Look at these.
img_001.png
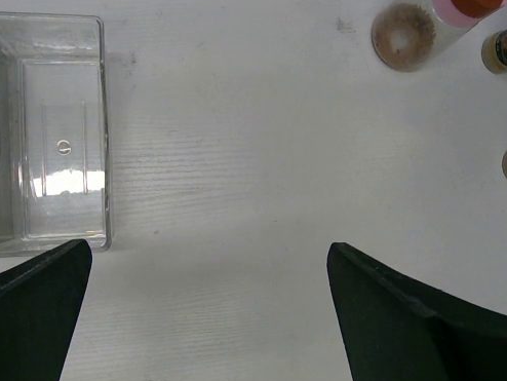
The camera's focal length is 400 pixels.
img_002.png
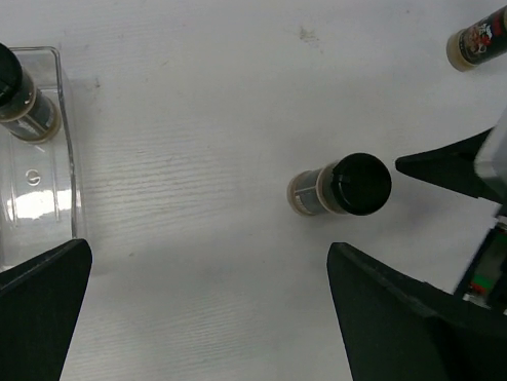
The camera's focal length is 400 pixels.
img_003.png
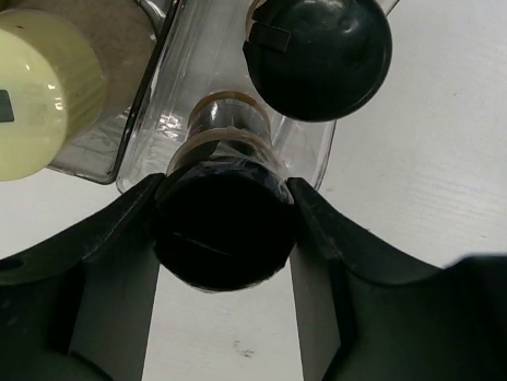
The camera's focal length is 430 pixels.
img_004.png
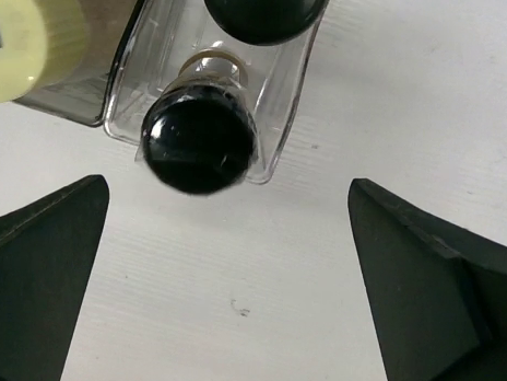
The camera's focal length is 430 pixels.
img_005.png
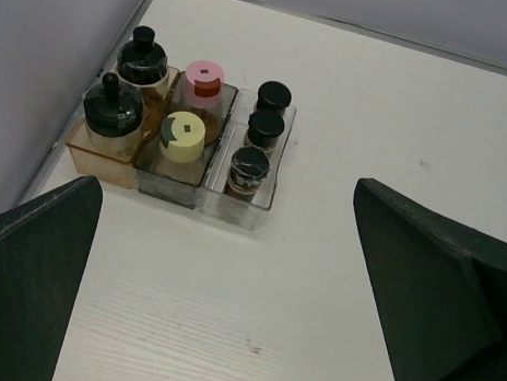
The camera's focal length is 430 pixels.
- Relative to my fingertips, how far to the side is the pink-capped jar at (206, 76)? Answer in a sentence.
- Laterally, the pink-capped jar at (206, 76) lies away from the gripper tips by 40 mm left.
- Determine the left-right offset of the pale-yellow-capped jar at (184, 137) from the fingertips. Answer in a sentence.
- For the fingers to line up with the pale-yellow-capped jar at (184, 137), the hand should shift 58 mm left.
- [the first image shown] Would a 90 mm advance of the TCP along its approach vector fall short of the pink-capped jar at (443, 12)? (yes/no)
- Yes.
